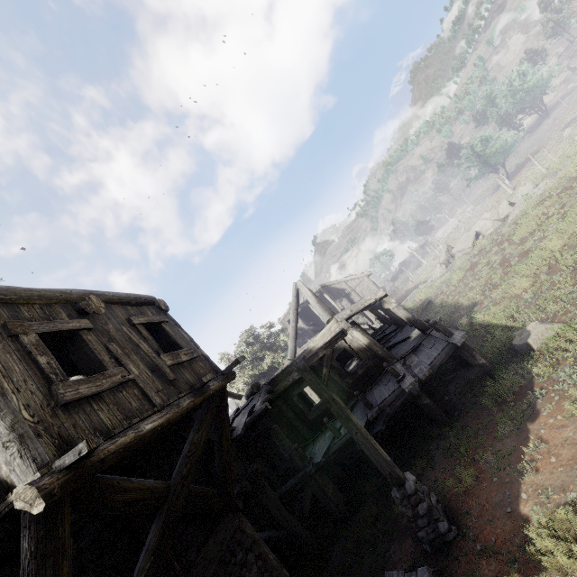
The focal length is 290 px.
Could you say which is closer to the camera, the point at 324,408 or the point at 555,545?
the point at 555,545

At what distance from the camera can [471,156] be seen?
4694cm

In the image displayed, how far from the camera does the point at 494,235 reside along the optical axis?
2128cm

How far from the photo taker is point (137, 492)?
4.43m

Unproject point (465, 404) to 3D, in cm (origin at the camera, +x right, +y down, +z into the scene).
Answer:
(567, 371, 923)

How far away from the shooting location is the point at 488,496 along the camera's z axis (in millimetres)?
6121

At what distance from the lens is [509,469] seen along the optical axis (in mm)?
5941

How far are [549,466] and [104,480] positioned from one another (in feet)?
25.4

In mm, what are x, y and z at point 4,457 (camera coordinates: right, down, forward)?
(-3046, 1810, 3090)

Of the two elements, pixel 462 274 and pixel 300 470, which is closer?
pixel 300 470

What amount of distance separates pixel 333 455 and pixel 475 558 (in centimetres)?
532

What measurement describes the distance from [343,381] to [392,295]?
56.6 meters

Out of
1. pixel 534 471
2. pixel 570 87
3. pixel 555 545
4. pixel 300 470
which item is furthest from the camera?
pixel 570 87

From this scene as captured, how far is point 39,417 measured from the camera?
3453 mm

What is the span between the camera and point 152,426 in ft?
14.8

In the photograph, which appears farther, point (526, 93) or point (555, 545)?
point (526, 93)

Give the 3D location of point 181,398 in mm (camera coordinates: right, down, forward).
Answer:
(-2076, 2146, 5605)

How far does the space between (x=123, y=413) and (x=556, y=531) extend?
706 cm

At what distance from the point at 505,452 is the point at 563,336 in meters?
4.17

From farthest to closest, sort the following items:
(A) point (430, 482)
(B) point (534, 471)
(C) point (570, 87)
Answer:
1. (C) point (570, 87)
2. (A) point (430, 482)
3. (B) point (534, 471)

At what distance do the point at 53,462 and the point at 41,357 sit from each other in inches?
62.1

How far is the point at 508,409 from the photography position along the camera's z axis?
7734mm

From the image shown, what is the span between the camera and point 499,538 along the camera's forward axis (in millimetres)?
5234
